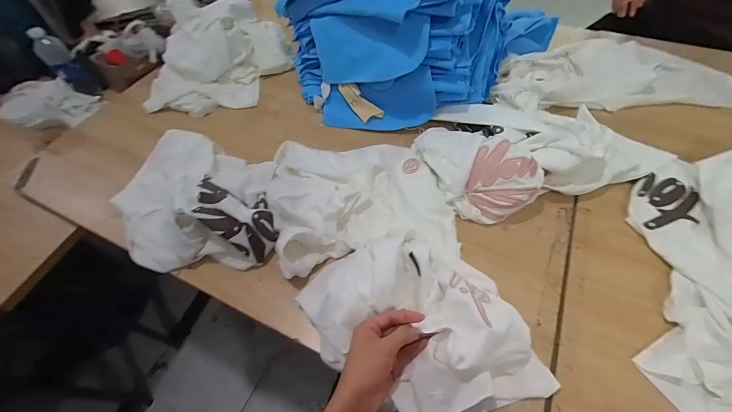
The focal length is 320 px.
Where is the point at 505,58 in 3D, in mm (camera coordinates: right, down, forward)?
(363, -383, 838)

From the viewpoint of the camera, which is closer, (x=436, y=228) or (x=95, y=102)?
(x=436, y=228)

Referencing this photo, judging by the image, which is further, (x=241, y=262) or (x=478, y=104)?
(x=478, y=104)

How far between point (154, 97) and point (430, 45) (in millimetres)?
759

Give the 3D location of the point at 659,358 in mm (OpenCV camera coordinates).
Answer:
(443, 230, 487)

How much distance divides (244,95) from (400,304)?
734 mm

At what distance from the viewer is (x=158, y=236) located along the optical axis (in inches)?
24.18

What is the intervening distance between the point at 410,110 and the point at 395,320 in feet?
1.641

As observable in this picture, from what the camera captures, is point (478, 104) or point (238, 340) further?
point (238, 340)

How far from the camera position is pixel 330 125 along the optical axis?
2.684ft

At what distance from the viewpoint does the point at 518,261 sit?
1.951ft

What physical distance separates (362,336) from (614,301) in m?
0.437

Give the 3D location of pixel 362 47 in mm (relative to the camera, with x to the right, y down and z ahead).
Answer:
(-7, -363, 737)

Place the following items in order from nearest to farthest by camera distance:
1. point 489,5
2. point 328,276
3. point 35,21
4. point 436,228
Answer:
point 328,276 < point 436,228 < point 489,5 < point 35,21

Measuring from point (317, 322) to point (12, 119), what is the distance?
37.40 inches

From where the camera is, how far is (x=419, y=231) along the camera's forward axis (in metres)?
0.616

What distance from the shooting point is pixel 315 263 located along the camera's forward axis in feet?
1.951

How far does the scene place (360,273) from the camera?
537mm

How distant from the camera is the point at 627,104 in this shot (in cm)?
80.3

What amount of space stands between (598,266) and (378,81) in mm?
586

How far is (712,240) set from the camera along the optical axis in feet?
1.866

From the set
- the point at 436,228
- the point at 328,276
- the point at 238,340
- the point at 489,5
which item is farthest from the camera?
the point at 238,340

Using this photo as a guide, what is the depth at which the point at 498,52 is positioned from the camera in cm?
77.4
